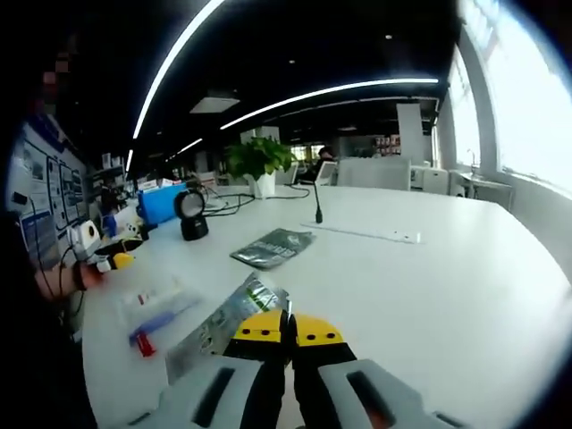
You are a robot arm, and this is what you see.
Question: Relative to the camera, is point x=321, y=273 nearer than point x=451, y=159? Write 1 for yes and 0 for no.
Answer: 1

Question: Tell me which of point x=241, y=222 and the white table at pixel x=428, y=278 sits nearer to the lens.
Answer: The white table at pixel x=428, y=278.

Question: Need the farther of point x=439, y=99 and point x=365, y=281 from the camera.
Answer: Point x=439, y=99.

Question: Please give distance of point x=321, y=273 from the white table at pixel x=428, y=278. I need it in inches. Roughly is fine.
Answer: 7 inches.

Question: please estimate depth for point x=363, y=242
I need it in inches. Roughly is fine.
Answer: 15 inches.

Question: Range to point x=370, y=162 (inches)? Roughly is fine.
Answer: 40 inches.

